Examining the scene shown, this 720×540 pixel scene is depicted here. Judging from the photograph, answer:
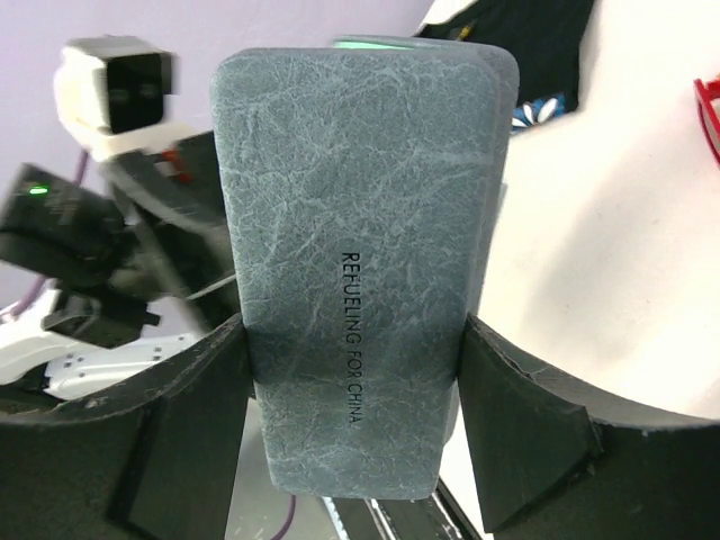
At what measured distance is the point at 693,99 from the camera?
0.334 metres

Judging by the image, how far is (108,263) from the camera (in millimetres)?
284

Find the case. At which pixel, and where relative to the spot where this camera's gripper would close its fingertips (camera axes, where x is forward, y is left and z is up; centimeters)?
[354,281], offset (-3.3, -0.1, 1.4)

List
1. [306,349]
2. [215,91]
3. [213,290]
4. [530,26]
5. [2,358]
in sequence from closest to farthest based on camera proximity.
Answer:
[215,91] → [306,349] → [213,290] → [2,358] → [530,26]

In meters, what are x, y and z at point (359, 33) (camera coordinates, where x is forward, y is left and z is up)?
(0.697, 0.001, 0.381)

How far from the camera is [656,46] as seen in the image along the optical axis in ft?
1.211

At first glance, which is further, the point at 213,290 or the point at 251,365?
the point at 213,290

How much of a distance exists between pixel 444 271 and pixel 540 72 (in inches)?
15.95

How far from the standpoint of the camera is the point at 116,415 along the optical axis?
0.065 meters

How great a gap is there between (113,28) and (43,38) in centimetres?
8.1

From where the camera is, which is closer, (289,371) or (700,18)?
(289,371)

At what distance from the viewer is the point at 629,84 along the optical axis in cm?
37.7

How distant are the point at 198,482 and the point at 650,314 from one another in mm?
327

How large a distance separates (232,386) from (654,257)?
326 millimetres

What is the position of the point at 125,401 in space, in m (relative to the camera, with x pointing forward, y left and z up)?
(0.077, 0.041, -0.023)

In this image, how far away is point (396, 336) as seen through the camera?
124mm

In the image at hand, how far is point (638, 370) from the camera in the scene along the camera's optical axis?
306mm

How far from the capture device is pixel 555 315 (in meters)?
0.364
